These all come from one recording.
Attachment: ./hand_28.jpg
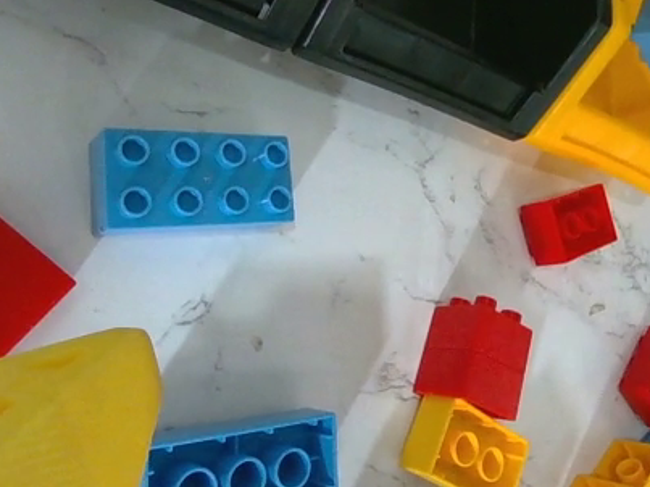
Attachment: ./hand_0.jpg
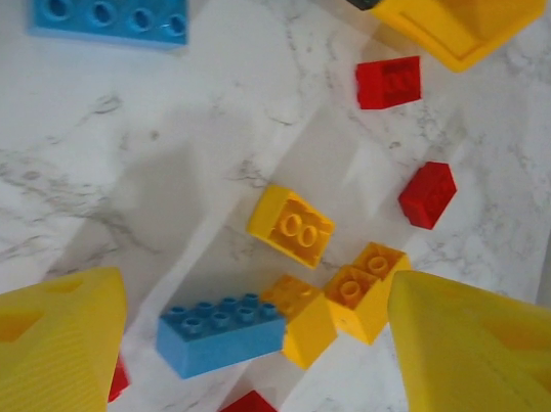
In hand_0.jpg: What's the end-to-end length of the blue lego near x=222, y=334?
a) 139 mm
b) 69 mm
b
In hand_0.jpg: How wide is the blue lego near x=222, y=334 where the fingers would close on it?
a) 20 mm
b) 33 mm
b
